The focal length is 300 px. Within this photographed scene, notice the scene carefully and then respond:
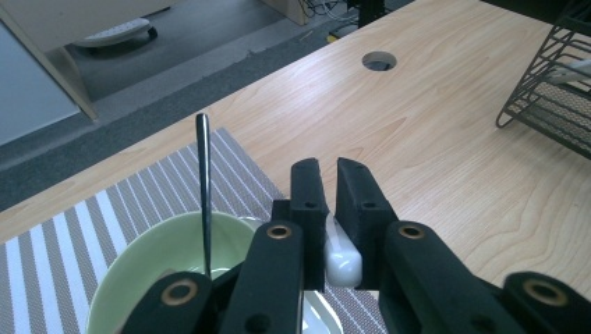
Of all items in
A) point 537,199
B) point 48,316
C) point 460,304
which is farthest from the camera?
point 537,199

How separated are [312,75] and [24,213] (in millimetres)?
382

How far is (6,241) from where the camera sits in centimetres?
30.8

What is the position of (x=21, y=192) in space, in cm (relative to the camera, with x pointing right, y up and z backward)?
(-101.7, -9.6, -111.2)

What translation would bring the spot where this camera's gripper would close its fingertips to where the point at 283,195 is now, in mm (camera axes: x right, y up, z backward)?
(-22, -22, -198)

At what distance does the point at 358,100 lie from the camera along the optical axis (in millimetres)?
389

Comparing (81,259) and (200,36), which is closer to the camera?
(81,259)

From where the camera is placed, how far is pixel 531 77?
1.072 ft

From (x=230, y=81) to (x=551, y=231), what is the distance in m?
1.35

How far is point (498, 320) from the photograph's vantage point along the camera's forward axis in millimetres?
46

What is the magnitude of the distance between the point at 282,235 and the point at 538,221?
30.2 cm

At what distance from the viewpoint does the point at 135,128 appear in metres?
1.28

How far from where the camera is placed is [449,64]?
1.374 feet

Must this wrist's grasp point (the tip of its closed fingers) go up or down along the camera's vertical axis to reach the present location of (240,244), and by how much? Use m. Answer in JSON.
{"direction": "down", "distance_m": 0.054}

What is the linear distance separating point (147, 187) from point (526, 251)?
0.37 metres

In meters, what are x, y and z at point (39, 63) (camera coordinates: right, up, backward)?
(-0.937, 0.380, -1.097)

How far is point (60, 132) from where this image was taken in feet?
4.24

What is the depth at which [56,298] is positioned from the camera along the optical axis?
0.877 feet

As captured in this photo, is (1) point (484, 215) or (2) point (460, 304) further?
(1) point (484, 215)

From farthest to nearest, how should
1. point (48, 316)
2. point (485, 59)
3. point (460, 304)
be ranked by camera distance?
point (485, 59) → point (48, 316) → point (460, 304)

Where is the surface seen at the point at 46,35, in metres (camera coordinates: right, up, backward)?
(-0.902, 0.477, -1.086)

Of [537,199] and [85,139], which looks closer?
[537,199]

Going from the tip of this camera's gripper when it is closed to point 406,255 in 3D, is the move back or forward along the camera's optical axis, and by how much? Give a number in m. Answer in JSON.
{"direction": "back", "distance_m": 0.051}

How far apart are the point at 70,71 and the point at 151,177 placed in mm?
1458

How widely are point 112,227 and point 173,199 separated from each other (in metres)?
0.07

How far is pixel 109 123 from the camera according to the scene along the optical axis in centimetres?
131.3

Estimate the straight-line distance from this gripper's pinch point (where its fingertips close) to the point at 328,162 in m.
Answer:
0.22
